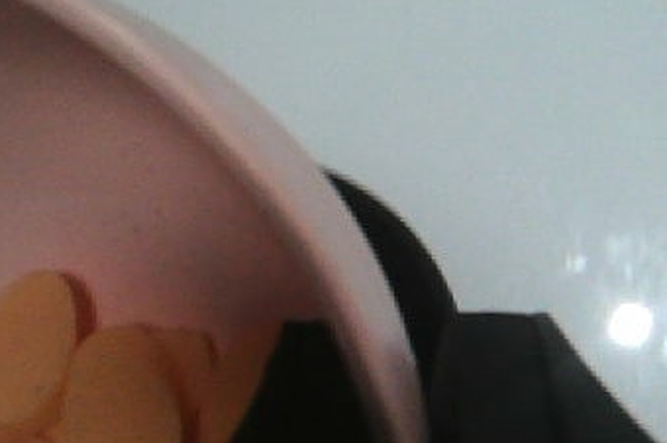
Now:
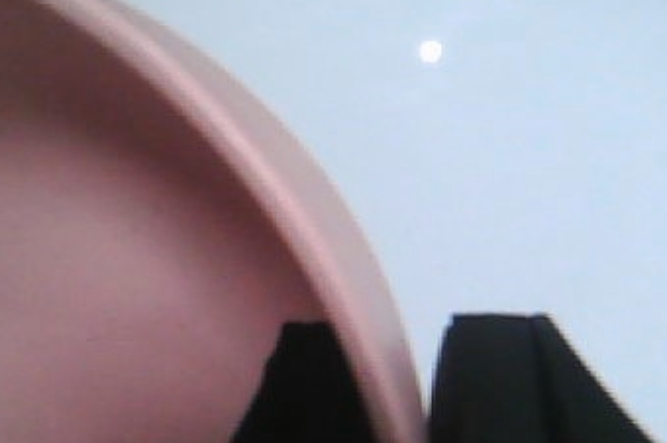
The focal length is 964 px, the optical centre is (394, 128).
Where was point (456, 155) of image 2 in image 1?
out of view
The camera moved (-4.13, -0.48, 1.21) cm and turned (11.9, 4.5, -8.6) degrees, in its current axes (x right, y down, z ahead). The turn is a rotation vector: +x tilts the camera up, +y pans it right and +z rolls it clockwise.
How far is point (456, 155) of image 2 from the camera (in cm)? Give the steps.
Match in image 1: out of view, so can't triangulate
Estimated depth ≈ 53.6 cm
